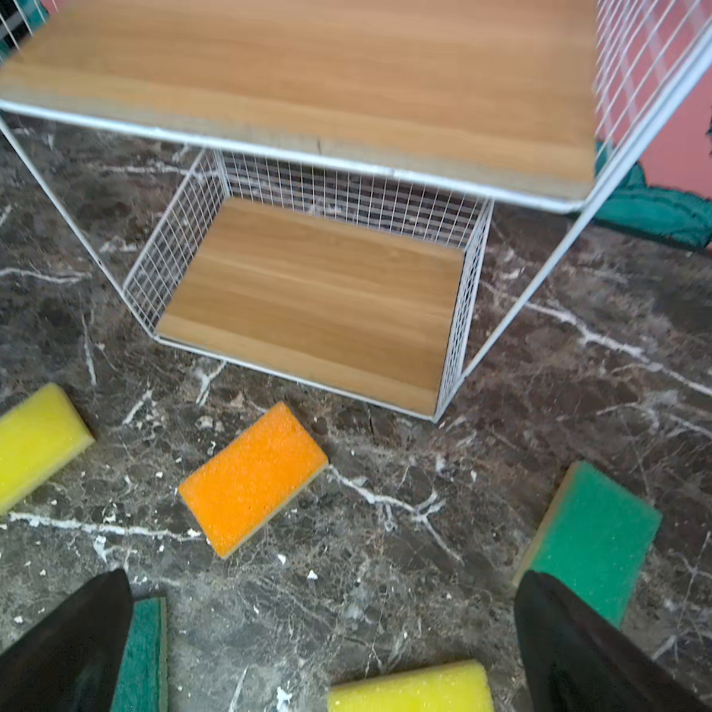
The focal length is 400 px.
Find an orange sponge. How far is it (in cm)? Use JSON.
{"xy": [255, 476], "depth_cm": 34.7}
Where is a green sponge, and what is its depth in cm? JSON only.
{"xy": [595, 535], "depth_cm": 32.2}
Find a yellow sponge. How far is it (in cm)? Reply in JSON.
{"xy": [37, 436], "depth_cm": 36.6}
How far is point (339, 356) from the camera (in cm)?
39.8
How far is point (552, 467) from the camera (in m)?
0.363
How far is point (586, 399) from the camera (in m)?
0.389
